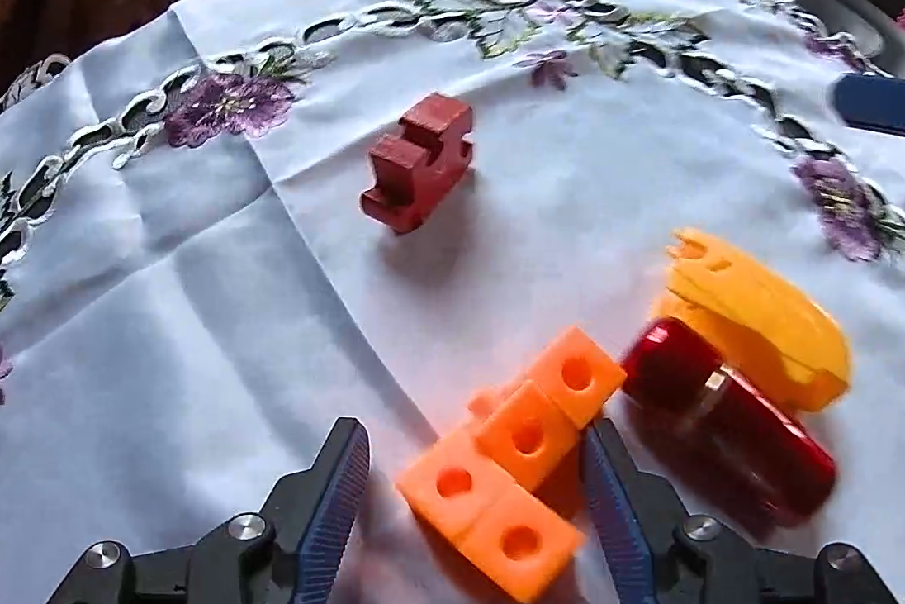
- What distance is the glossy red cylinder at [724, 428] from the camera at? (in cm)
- It's about 11.3 cm away.
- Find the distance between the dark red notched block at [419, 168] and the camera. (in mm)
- The camera is 144 mm from the dark red notched block at [419, 168].
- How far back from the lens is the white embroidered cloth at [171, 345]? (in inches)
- 5.3 in from the camera.
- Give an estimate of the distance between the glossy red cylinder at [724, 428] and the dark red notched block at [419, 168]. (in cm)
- approx 11.0 cm
